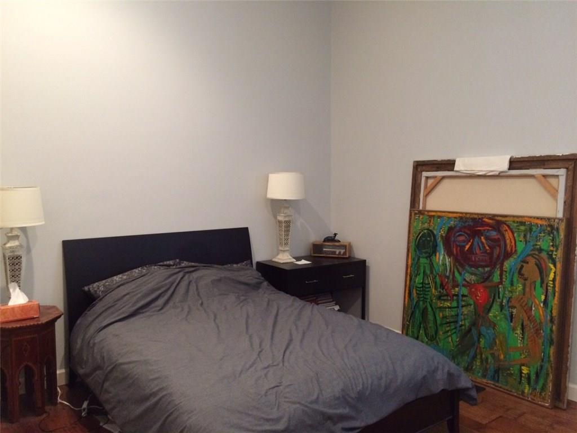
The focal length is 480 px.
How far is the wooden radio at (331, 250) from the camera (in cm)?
482.1
